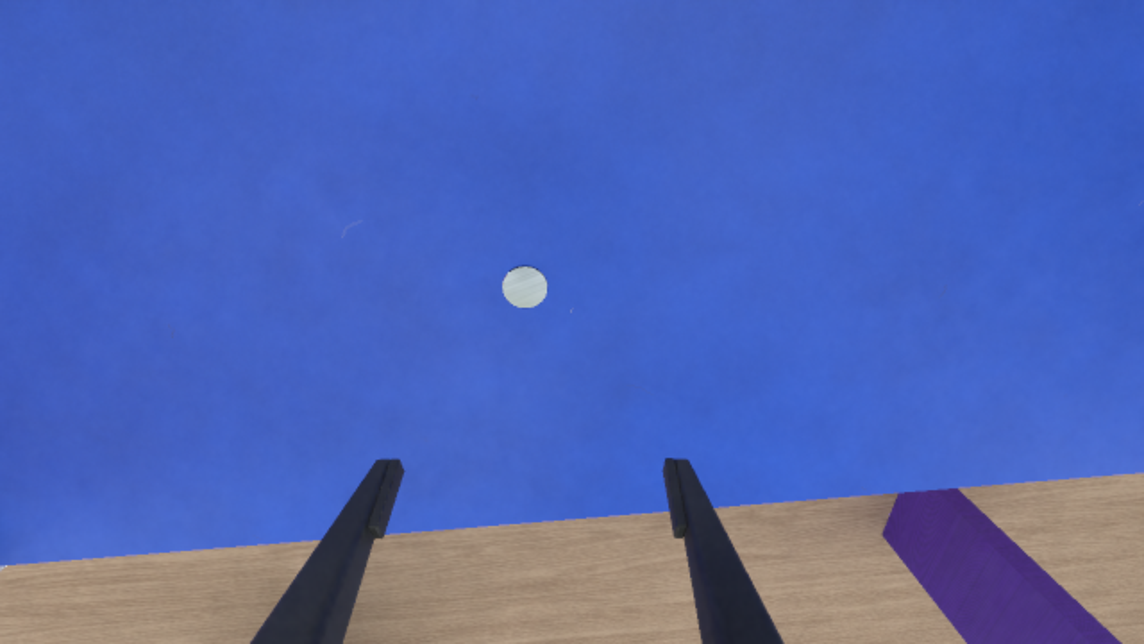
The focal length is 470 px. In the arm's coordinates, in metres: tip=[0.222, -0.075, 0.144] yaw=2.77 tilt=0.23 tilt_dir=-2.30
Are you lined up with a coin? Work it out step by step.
Coin: pixel (524, 287)
Spot straight below the gripper: (530, 293)
Error right in the picture ~ -0.003 m
Error up in the picture ~ 0.003 m
Picture right, in the arm's axes = (cos(yaw), sin(yaw)) = (cos(2.77), sin(2.77)) = (-0.932, 0.363)
Picture up, in the arm's axes = (-sin(yaw), cos(yaw)) = (-0.363, -0.932)
Move = error right * picture right + error up * picture up = -0.003 * (-0.932, 0.363) + 0.003 * (-0.363, -0.932) = (0.002, -0.004) m
New position = tip + move = (0.222, -0.075) + (0.002, -0.004) = (0.224, -0.079) m
Distance to move = sqrt(0.002**2 + (-0.004)**2) = 0.004 m
Lined up (within 0.02 m)? 0.004 < 0.02, so yes
